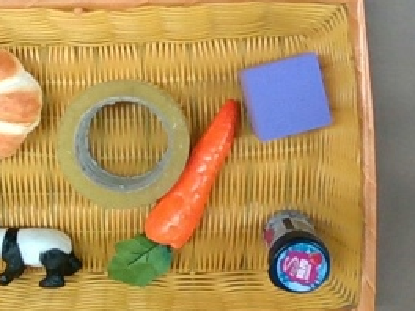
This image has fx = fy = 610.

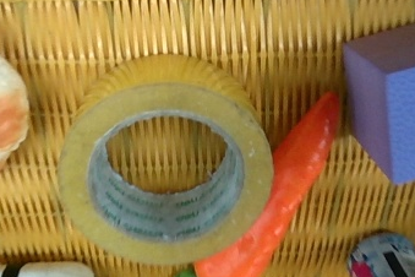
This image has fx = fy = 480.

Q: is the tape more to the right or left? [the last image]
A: Left.
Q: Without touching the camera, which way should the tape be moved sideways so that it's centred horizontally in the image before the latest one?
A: Right.
